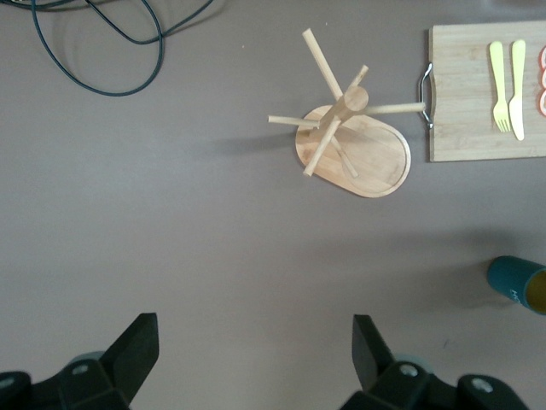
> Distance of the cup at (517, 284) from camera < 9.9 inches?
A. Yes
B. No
B. No
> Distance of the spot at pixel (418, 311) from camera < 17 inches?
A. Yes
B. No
B. No
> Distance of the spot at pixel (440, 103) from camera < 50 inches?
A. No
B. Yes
B. Yes
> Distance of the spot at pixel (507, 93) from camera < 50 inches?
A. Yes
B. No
A. Yes
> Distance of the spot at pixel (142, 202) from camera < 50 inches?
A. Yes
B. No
A. Yes
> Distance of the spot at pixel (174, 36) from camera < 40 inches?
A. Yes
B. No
A. Yes
